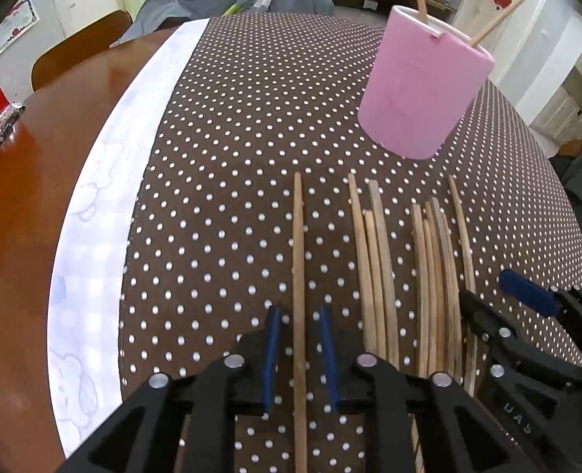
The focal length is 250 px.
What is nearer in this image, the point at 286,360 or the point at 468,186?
the point at 286,360

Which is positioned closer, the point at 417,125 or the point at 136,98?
the point at 417,125

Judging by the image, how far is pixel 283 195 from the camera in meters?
0.155

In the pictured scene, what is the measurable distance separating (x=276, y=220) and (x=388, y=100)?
0.385ft

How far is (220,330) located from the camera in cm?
11.9

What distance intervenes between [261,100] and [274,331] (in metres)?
0.189

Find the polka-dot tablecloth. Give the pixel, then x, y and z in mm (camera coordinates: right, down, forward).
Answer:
(222, 150), at (-49, -62, 168)

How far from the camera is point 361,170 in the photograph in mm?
169

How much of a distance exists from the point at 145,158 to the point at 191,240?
88mm

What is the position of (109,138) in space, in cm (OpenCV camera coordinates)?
(-16.8, -9.4, 17.2)

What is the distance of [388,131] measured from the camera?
168 millimetres

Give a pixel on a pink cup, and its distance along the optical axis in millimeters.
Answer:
(420, 89), 123 millimeters

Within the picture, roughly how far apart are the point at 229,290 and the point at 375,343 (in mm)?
84

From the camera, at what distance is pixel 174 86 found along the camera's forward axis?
0.205 meters

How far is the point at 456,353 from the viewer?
0.117 metres

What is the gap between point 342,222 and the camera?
0.492ft

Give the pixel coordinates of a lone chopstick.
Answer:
[298, 263]

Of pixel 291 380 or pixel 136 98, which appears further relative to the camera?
pixel 136 98

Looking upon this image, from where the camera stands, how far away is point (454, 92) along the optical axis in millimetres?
111

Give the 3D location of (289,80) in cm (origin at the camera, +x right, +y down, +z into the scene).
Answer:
(-0.3, -15.6, 21.4)
